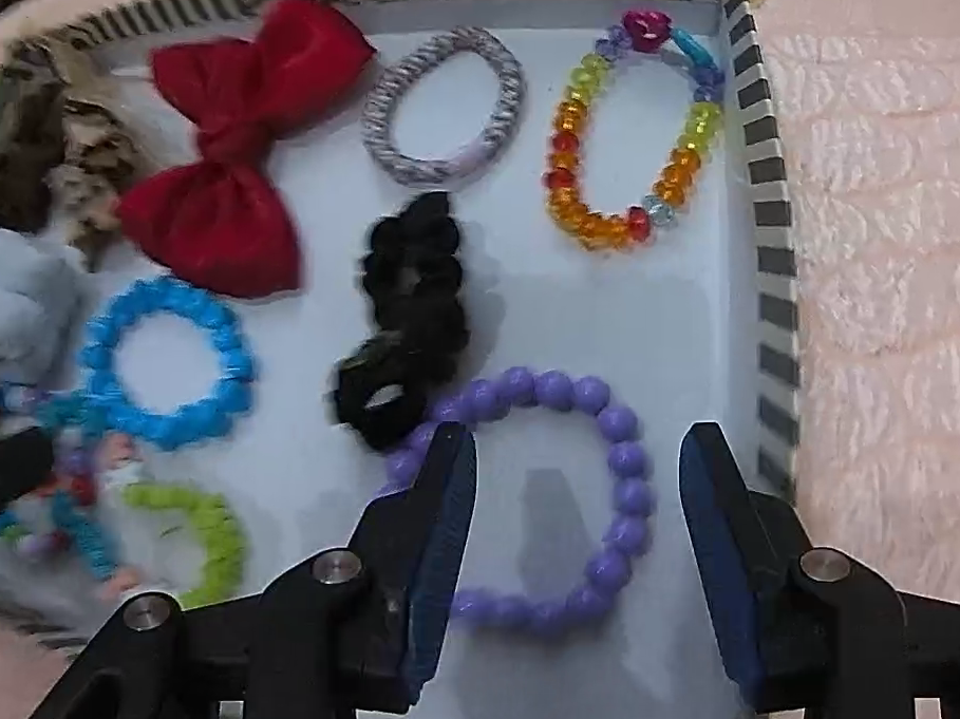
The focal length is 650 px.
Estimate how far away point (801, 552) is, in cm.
8.2
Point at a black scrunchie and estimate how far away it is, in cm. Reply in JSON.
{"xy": [411, 268], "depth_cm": 15.9}
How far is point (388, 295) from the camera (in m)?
0.167
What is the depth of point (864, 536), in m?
0.142
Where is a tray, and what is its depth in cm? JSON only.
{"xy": [627, 712], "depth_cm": 12.6}
